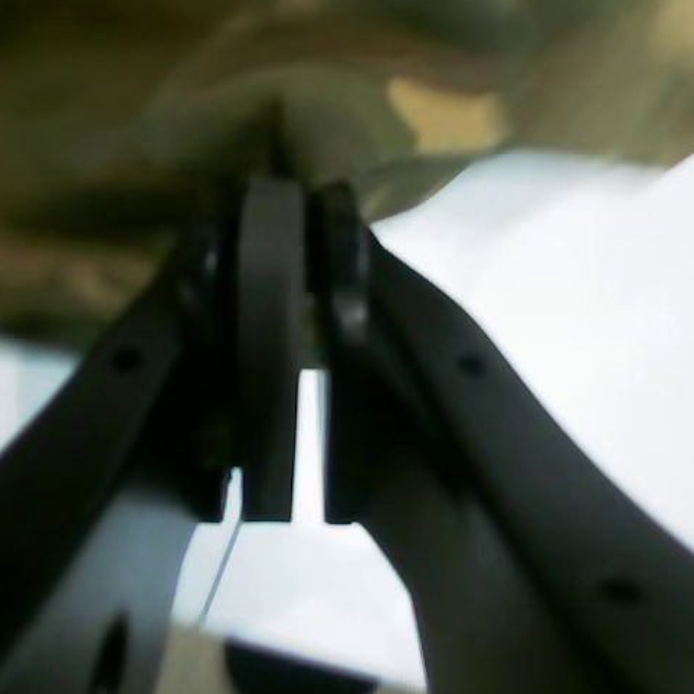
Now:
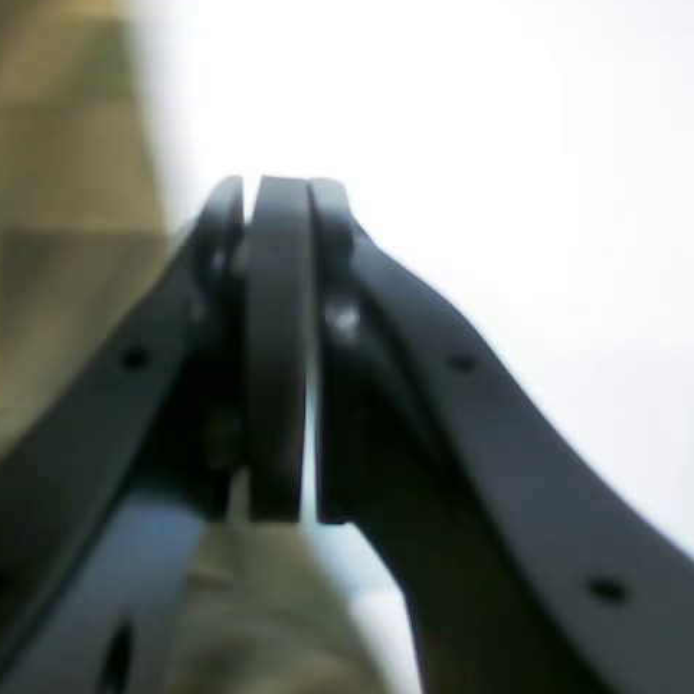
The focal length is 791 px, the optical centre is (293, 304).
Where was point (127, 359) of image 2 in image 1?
on the gripper
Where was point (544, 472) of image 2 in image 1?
on the gripper
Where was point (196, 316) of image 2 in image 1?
on the gripper
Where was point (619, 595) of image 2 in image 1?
on the gripper
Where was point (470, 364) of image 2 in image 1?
on the gripper
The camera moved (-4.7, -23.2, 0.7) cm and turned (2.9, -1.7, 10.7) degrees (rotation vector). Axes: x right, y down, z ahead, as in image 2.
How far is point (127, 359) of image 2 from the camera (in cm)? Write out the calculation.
In image 1: it moves with the camera, so can't triangulate
Depth by eye ≈ 8.6 cm
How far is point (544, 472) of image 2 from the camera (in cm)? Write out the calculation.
In image 1: it moves with the camera, so can't triangulate
Depth by eye ≈ 6.8 cm
